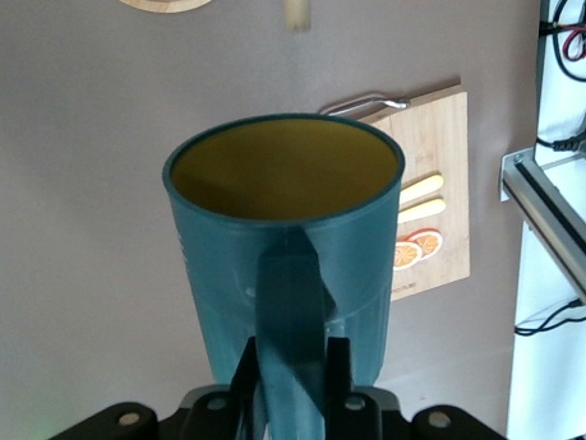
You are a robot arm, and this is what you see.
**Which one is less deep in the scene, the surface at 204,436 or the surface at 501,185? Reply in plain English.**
That would be the surface at 204,436.

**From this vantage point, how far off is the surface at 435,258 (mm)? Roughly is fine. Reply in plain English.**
I'd say 675 millimeters.

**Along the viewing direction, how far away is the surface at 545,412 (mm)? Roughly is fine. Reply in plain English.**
It's about 1229 millimeters away.

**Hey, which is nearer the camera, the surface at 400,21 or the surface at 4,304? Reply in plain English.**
It looks like the surface at 400,21 is nearer.

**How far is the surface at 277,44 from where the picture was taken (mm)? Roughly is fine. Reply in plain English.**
The surface at 277,44 sits about 441 millimeters away.

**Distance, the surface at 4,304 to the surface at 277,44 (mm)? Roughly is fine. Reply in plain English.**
I get 452 millimeters.

